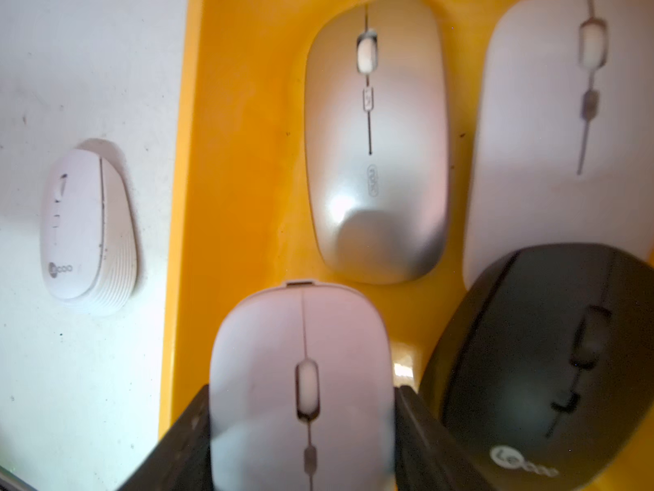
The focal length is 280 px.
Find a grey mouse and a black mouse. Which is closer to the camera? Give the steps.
Grey mouse: at (375, 106), depth ≈ 10.8 cm
Black mouse: at (571, 319), depth ≈ 8.3 cm
Compare the depths: 8.3 < 10.8
Closer: black mouse
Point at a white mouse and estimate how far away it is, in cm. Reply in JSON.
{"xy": [89, 251], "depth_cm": 16.4}
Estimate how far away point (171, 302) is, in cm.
10.3
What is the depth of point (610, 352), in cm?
8.0
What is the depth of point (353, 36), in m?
0.112
